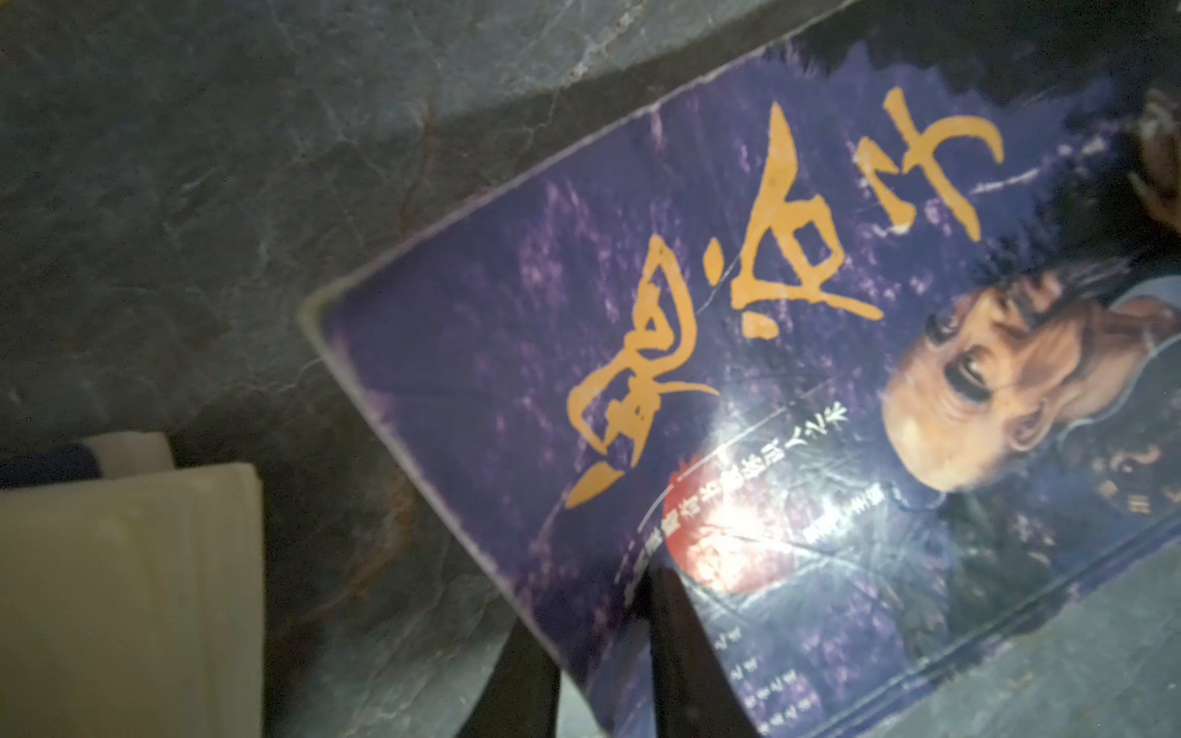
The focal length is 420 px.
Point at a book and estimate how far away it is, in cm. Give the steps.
Location: (785, 352)
Endpoints: (692, 82), (1004, 643)
Span in pixels = sqrt((1004 - 692)^2 + (643 - 82)^2) = 642 px
Real span: about 14.5 cm
Distance = focal length * real span / span in pixels = 420 * 14.5 / 642 = 9.5 cm
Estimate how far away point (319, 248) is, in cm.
9.7
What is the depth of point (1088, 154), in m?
0.10
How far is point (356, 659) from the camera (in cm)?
10.3
